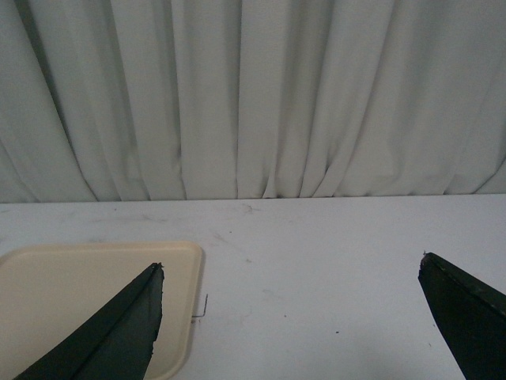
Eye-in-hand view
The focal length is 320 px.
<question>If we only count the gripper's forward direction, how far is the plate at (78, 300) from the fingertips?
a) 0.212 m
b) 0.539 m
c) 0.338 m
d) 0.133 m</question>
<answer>a</answer>
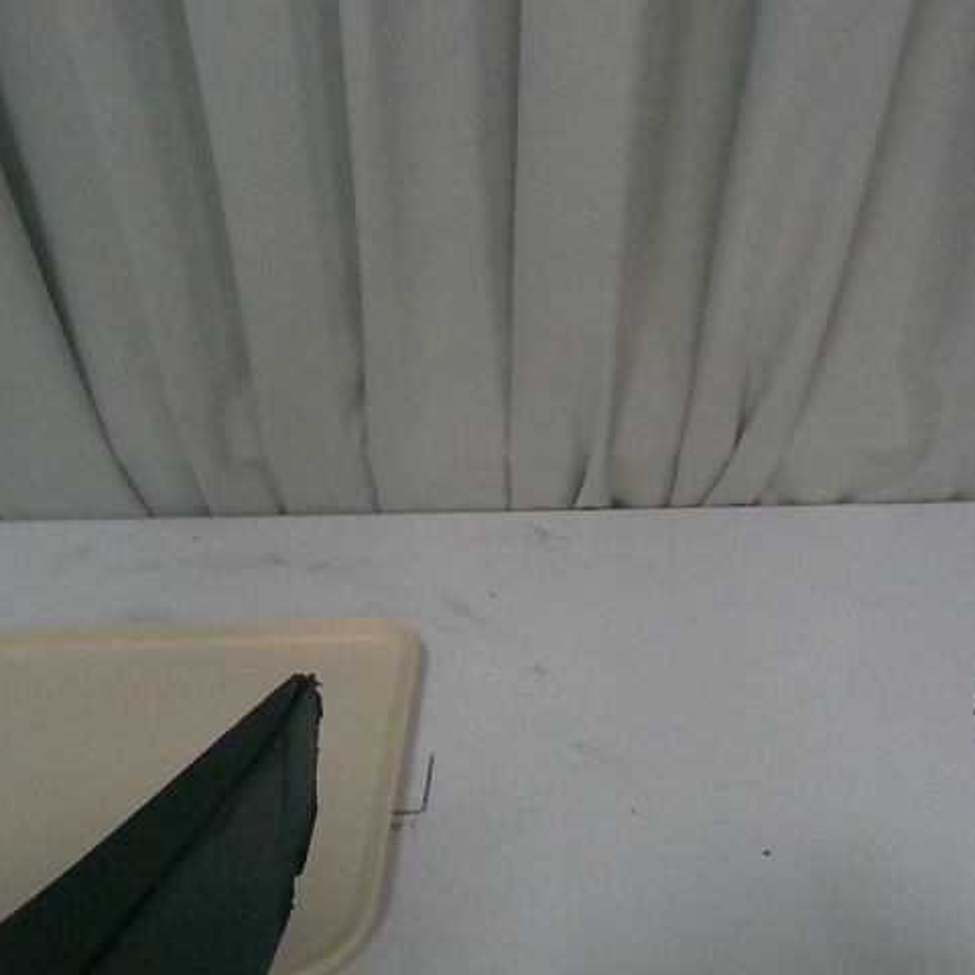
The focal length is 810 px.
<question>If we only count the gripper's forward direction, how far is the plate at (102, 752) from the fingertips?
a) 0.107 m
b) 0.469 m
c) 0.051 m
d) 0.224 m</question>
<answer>d</answer>
